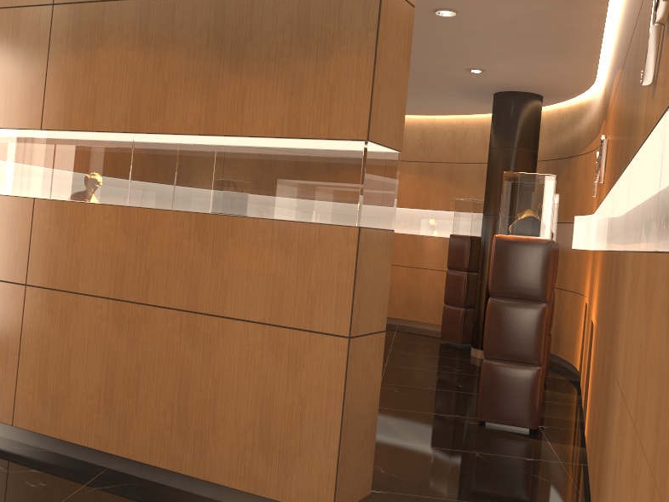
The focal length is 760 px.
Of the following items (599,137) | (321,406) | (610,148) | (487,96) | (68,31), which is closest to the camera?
(321,406)

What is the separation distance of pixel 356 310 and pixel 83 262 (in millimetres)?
1714

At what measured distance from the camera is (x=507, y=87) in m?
8.95

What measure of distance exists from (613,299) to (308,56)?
1900mm

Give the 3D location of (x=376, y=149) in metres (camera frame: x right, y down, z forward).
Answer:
(0.20, -0.48, 3.58)

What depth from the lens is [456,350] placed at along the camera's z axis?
9782 mm

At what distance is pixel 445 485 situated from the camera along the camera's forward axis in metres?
4.44

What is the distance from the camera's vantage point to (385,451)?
5.03 m

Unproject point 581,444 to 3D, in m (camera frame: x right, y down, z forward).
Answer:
(1.84, 1.44, 5.62)

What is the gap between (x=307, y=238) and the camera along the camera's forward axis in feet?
11.9

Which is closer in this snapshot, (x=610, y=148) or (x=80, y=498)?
(x=80, y=498)

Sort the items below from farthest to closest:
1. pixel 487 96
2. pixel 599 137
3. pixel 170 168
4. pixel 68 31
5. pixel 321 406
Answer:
pixel 487 96 > pixel 599 137 > pixel 68 31 > pixel 170 168 > pixel 321 406

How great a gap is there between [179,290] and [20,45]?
1.91 metres

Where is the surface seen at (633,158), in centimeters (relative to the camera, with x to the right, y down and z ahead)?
(129, -40, 319)

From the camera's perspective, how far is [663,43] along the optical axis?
2.31 metres

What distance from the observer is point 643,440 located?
1957 millimetres

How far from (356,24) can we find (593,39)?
12.6 ft

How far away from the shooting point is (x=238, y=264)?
3.82m

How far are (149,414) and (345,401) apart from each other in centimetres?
117

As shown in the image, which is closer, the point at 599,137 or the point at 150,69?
the point at 150,69

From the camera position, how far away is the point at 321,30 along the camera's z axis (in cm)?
362

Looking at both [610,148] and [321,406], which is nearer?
[321,406]

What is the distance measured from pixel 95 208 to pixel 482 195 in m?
7.70
